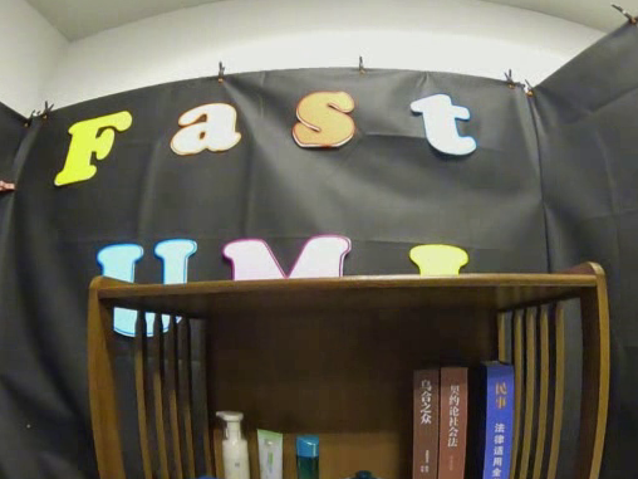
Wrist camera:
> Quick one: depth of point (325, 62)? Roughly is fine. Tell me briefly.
The distance from the camera to point (325, 62) is 1.6 m.
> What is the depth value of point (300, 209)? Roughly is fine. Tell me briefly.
Point (300, 209) sits 1.3 m from the camera.
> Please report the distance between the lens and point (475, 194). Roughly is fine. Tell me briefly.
Seen from the camera, point (475, 194) lies at a depth of 1.3 m.
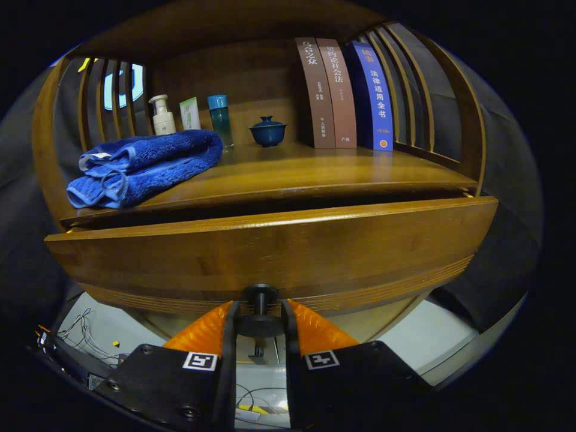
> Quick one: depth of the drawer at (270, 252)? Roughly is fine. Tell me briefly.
The distance from the camera to the drawer at (270, 252) is 0.1 m.
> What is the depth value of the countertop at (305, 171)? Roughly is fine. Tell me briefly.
The countertop at (305, 171) sits 0.2 m from the camera.
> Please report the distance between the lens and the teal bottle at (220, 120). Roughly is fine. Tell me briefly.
Seen from the camera, the teal bottle at (220, 120) lies at a depth of 0.3 m.
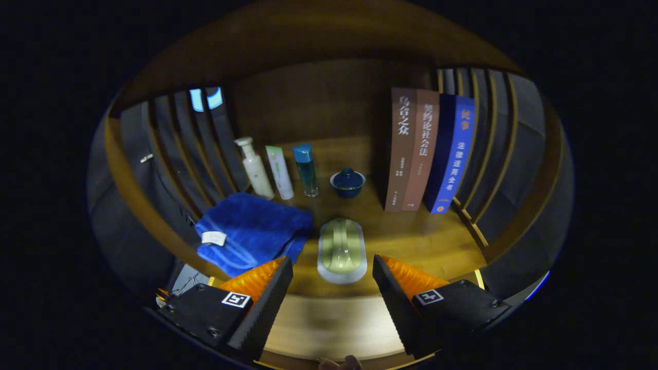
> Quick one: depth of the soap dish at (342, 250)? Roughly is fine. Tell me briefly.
The distance from the camera to the soap dish at (342, 250) is 0.2 m.
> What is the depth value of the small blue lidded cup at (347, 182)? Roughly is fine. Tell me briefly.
The small blue lidded cup at (347, 182) sits 0.3 m from the camera.
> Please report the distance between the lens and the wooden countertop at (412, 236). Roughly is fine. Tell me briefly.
Seen from the camera, the wooden countertop at (412, 236) lies at a depth of 0.3 m.
